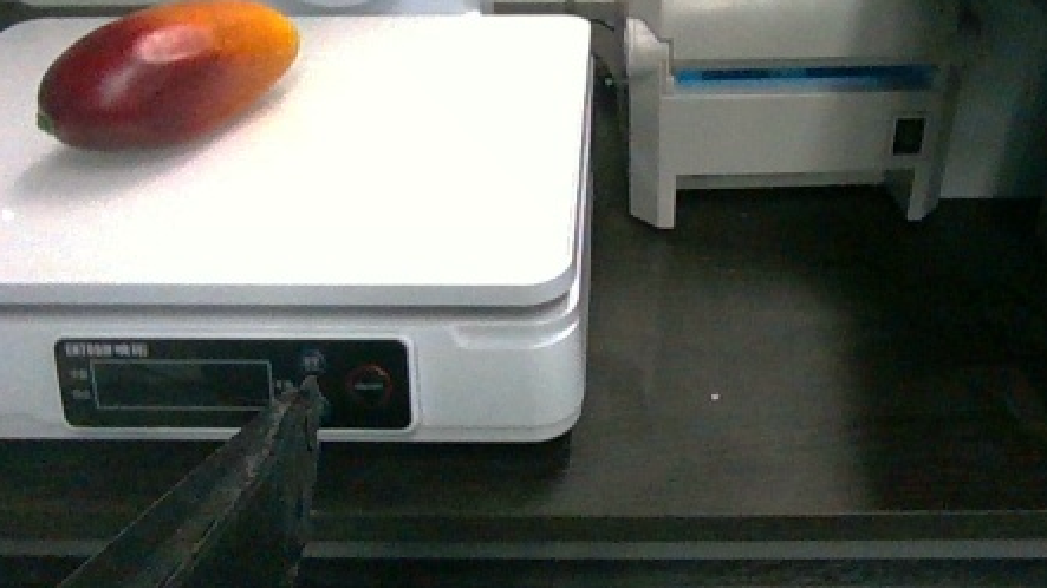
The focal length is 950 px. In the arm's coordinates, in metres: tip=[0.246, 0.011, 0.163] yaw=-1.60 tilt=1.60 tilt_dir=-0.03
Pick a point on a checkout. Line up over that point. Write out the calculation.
Checkout: pixel (778, 395)
Spot straight below the gripper: below the picture
Gap right in the picture ≈ 0.067 m
Gap up in the picture ≈ 0.249 m
Picture right, in the arm's axes = (cos(yaw), sin(yaw)) = (cos(-1.60), sin(-1.60)) = (-0.029, -1.000)
Picture up, in the arm's axes = (-sin(yaw), cos(yaw)) = (1.000, -0.029)
Move = gap right × picture right + gap up × picture up = 0.067 × (-0.029, -1.000) + 0.249 × (1.000, -0.029) = (0.247, -0.074) m
New position = tip + move = (0.246, 0.011) + (0.247, -0.074) = (0.493, -0.063) m
Length of the move = √(0.247² + (-0.074)²) = 0.258 m
Lined up before moving (within 0.02 m)? 0.258 ≥ 0.02, so no
